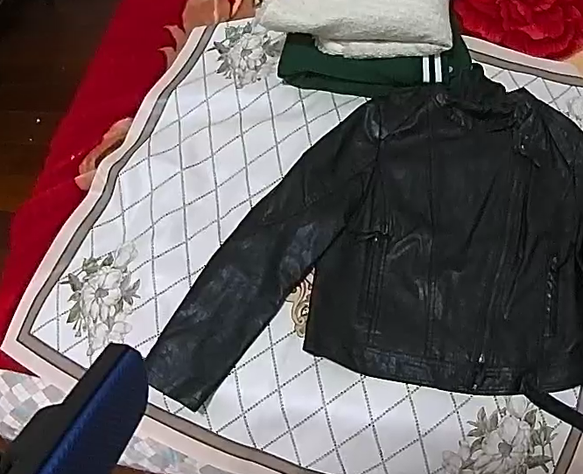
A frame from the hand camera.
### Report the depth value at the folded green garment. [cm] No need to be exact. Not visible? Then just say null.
86

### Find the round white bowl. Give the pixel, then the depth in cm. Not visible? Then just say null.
null

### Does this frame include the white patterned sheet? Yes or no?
yes

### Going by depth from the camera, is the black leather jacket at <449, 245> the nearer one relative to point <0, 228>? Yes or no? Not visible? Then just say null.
yes

